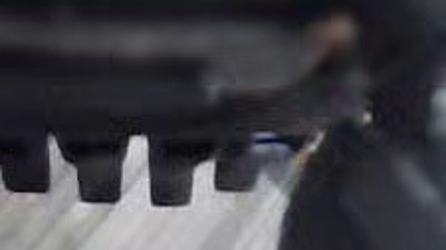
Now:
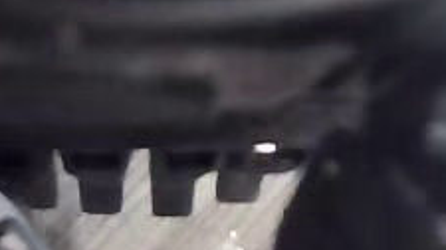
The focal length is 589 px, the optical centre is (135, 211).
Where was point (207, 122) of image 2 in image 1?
on the gripper
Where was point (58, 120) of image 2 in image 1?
on the gripper
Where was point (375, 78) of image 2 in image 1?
on the gripper
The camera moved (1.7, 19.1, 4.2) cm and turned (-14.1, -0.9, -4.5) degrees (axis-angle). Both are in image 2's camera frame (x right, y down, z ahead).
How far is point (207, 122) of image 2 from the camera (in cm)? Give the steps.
Same point in image 1: it moves with the camera, so can't triangulate
Estimated depth ≈ 6.1 cm
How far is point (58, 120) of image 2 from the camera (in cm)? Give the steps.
Same point in image 1: it moves with the camera, so can't triangulate
Estimated depth ≈ 6.4 cm
